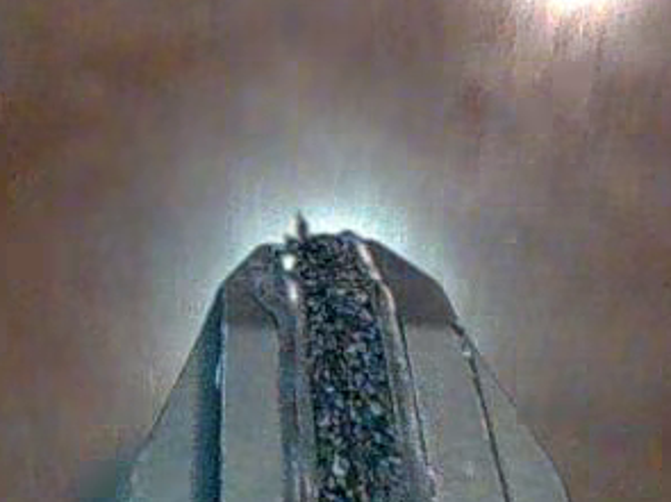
I want to know how far point (x=624, y=244) is from the camera. Answer: roughly 0.154 m
What distance is there between point (x=428, y=232) and point (x=69, y=187)? Answer: roughly 0.064 m
How far away does point (x=437, y=319) sit from the point where this was shot? Answer: roughly 0.091 m
What's the front-to-back distance from point (x=428, y=232) to point (x=451, y=69), relative to the camera? Answer: roughly 0.025 m
In terms of distance from the camera, by what margin does point (x=599, y=14) exceed point (x=69, y=187)? Answer: roughly 0.027 m
